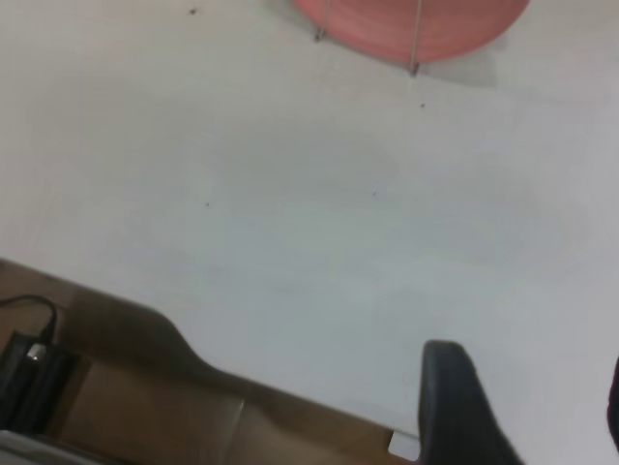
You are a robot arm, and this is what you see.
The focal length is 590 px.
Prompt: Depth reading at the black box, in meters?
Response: approximately 1.206 m

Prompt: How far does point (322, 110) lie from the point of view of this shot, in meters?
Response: approximately 0.470 m

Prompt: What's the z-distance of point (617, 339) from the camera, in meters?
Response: approximately 0.413 m

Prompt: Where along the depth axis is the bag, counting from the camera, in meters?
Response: not in this picture

